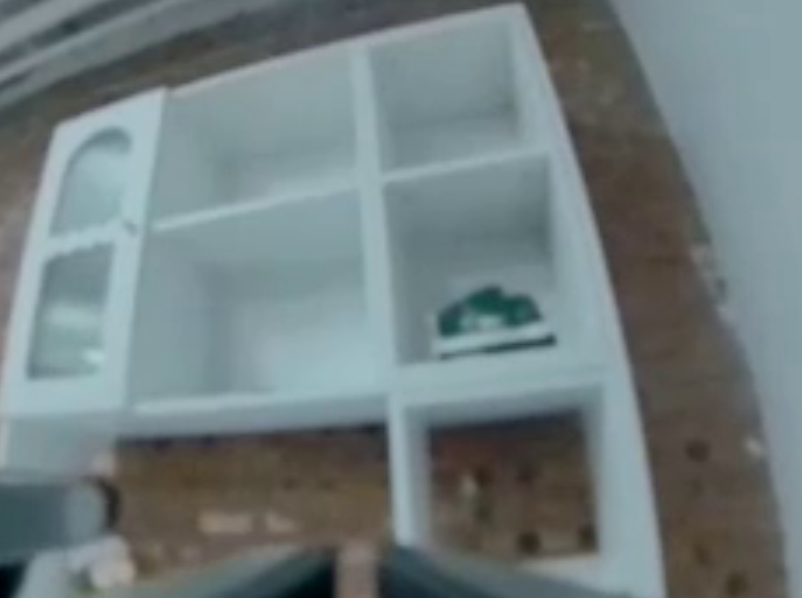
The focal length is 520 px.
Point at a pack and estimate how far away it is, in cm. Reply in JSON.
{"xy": [495, 326], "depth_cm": 67.6}
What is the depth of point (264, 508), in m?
0.970
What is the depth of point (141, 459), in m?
1.081
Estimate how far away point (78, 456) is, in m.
0.999
